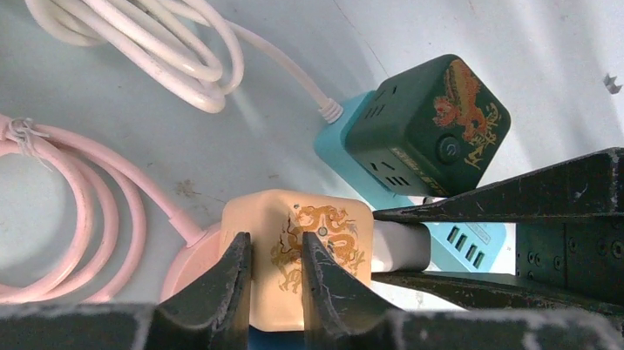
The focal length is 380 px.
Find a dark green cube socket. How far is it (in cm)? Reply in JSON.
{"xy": [427, 133], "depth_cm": 17.6}
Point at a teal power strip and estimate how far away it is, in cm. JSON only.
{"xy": [465, 242], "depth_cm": 26.4}
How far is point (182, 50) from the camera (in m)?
0.195
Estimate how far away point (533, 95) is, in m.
0.341
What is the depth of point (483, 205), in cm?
16.3
